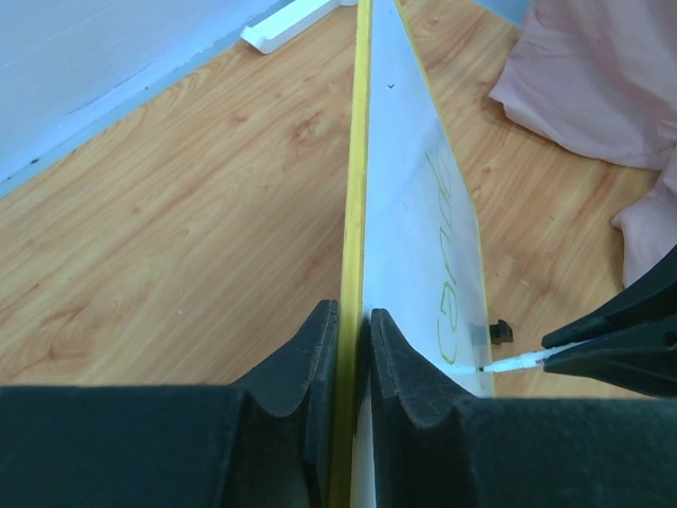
distance from camera to the spot at (75, 86)?
Its depth is about 45.7 cm.
If I'm looking through this camera, how far away is the spot at (233, 79)?
Estimated at 52.8 cm.
how far the spot at (402, 298) from the spot at (524, 284)
It's about 30.4 cm.
Can you see whether the spot at (402, 298) or the spot at (21, 103) is farther from the camera?
Farther: the spot at (21, 103)
Depth check: which is nearer the camera, the spot at (31, 165) or the spot at (449, 283)?
That would be the spot at (449, 283).
camera to the spot at (524, 284) distance pls
Around 44.4 cm.
Distance from the spot at (21, 103) to the spot at (75, 86)?
It comes to 5.2 cm.
